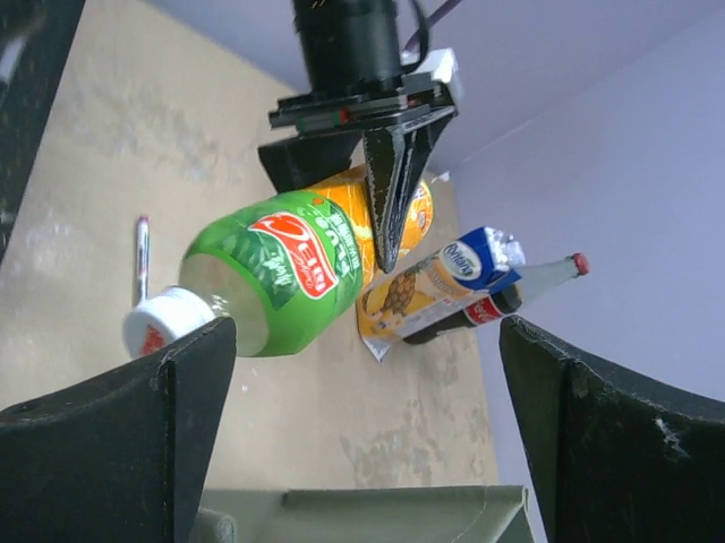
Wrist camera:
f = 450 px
If you want to line up with the beverage near (286, 263), is it a left or a right move? left
How far ahead along the tool axis is the beverage near (286, 263) from the TCP, in cm? Digits only. 2.7
